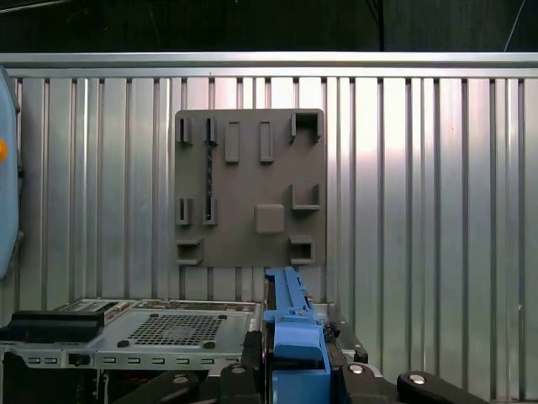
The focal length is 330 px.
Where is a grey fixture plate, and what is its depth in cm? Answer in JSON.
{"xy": [266, 206], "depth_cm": 32.2}
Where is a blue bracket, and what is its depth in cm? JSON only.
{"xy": [299, 340], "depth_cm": 12.1}
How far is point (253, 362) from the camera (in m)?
0.117
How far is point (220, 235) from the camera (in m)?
0.459
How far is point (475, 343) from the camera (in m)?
0.460
